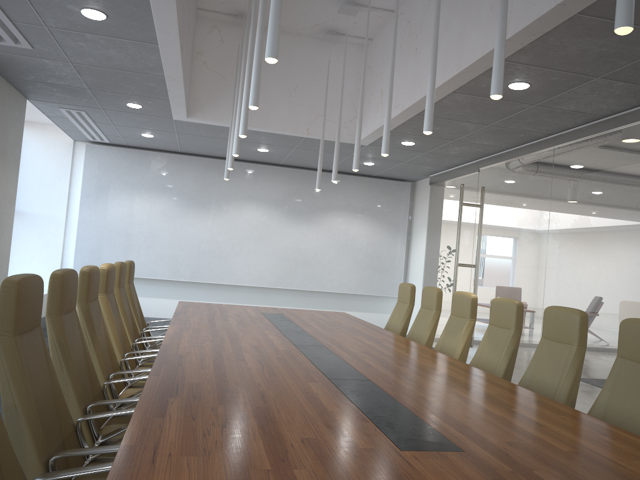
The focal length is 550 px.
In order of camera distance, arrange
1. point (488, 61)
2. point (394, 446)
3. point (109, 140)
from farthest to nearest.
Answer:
point (109, 140), point (488, 61), point (394, 446)

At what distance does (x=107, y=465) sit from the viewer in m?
2.18

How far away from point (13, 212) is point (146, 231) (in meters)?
3.22

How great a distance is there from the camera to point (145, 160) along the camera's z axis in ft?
35.4

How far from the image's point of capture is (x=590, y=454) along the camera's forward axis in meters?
2.26

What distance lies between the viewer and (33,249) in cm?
1049

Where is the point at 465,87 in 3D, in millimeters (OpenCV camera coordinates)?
(1508, -1573, 5728)

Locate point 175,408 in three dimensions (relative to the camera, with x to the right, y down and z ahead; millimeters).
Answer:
(-625, 730, 2403)

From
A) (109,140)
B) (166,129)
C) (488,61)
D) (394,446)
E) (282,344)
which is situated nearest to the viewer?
(394,446)

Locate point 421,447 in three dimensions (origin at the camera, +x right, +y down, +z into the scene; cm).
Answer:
(40, 81, 217)

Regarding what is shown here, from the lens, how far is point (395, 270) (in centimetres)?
1183

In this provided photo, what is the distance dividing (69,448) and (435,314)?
14.2 feet

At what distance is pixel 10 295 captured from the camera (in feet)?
7.82

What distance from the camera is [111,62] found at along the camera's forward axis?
589 centimetres

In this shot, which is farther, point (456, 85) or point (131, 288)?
point (131, 288)

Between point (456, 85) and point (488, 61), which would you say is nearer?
point (488, 61)

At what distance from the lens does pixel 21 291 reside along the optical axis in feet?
7.97

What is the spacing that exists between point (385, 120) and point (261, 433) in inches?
144

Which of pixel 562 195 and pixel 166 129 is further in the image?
pixel 166 129

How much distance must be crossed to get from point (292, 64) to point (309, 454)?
7292mm

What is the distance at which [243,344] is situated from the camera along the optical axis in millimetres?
4272

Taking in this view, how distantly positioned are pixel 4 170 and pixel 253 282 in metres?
5.18

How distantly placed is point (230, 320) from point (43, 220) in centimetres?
658
